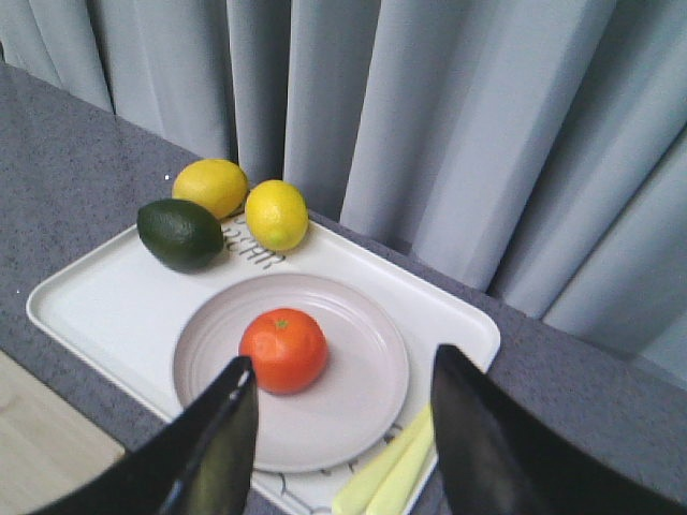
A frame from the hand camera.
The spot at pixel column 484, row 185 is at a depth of 49.5 cm.
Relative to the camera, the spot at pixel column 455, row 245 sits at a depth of 55.6 cm.
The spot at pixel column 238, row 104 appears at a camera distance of 59.8 cm.
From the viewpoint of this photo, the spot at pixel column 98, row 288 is 50.7 cm away.
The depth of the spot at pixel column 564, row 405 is 48.3 cm.
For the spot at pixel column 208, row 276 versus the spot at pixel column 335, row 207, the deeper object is the spot at pixel column 335, row 207.
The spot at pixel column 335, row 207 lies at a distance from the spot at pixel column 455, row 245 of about 16.8 cm.
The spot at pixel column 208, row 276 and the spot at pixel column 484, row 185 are 28.4 cm apart.
